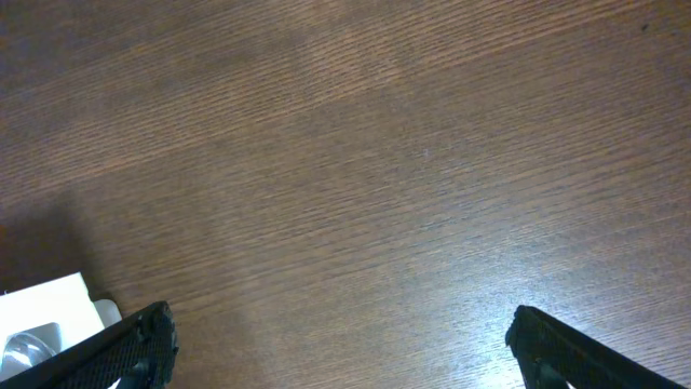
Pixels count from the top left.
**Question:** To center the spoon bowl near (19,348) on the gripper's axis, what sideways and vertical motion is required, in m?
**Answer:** Left: 0.187 meters and down: 0.094 meters.

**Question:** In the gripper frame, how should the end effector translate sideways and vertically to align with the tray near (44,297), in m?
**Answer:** Left: 0.145 meters and down: 0.045 meters.

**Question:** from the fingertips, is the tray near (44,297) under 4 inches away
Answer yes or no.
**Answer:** No.

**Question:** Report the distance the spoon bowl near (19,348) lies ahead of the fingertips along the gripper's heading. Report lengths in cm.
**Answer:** 7.3 centimeters.

